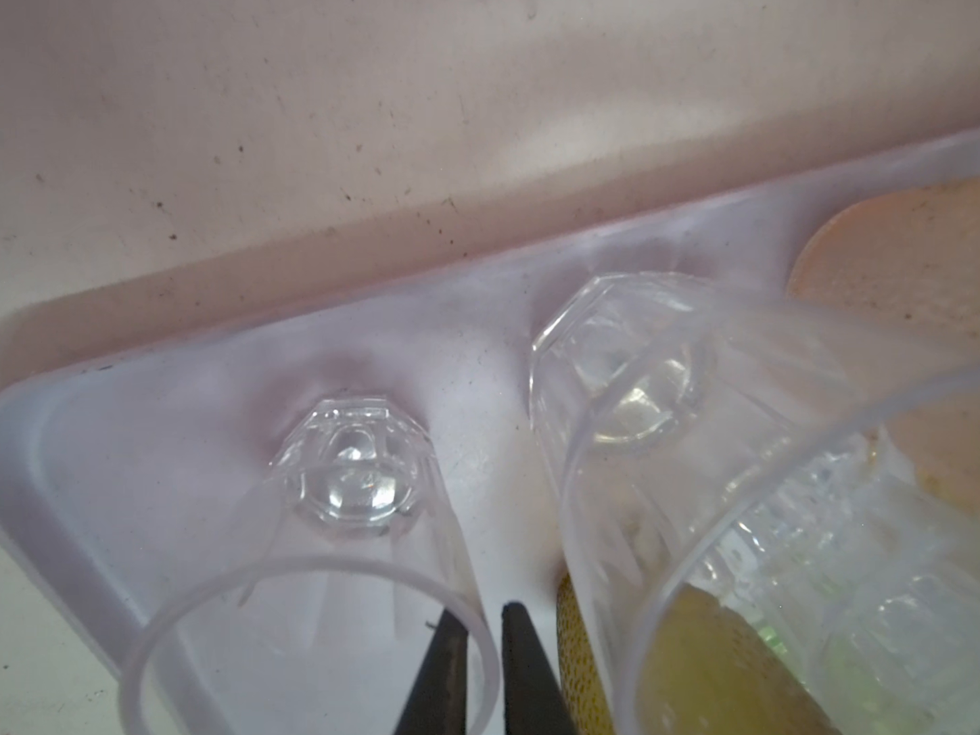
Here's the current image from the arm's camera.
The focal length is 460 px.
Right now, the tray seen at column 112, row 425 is 113 millimetres from the gripper tips.
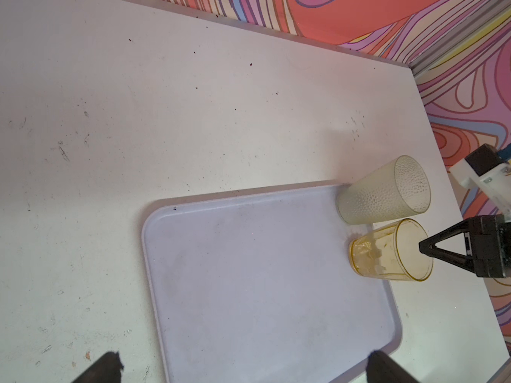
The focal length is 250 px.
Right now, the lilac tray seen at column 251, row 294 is 240 millimetres from the gripper tips.
